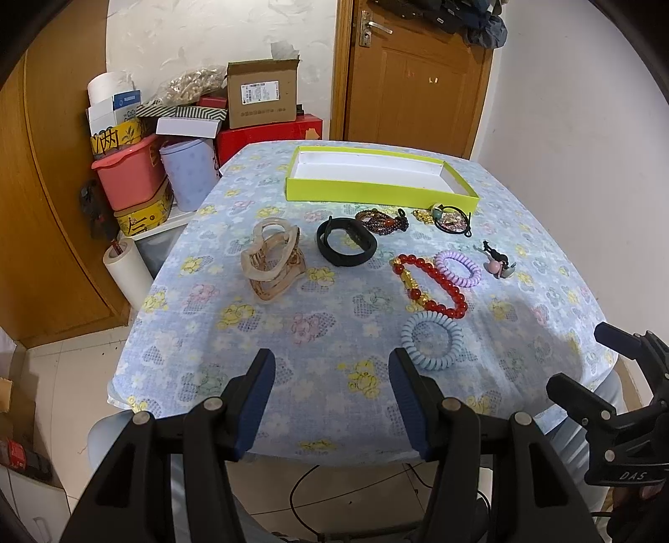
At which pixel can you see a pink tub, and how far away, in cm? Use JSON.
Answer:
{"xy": [130, 176], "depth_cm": 57.2}

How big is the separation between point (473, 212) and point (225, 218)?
348 mm

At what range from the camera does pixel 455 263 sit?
26.0 centimetres

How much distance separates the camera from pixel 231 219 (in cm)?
29.4

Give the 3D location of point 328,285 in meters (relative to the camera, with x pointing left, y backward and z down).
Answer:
(0.002, -0.228, -0.001)

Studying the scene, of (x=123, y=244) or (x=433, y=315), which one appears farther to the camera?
(x=123, y=244)

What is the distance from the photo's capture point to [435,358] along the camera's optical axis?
0.181 meters

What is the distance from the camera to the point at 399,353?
109 mm

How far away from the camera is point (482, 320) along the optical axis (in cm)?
20.7

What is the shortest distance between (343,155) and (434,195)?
7.38 inches

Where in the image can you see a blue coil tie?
(433, 341)

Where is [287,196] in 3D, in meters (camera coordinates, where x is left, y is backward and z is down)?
(0.058, -0.321, -0.118)

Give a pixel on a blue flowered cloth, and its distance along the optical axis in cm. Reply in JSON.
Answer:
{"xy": [335, 326], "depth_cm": 19.8}

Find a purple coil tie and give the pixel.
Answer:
(458, 268)

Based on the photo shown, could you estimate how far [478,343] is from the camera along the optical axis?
190mm

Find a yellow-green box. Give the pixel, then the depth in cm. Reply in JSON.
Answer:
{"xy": [376, 194], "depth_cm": 31.9}

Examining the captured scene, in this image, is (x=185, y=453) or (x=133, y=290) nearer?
(x=185, y=453)

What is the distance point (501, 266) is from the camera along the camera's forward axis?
0.244m

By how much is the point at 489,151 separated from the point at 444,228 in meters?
1.427

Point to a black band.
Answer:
[345,242]

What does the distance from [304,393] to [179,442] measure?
0.343 feet

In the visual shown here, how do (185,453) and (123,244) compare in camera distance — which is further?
(123,244)

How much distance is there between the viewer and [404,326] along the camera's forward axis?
19.7 cm
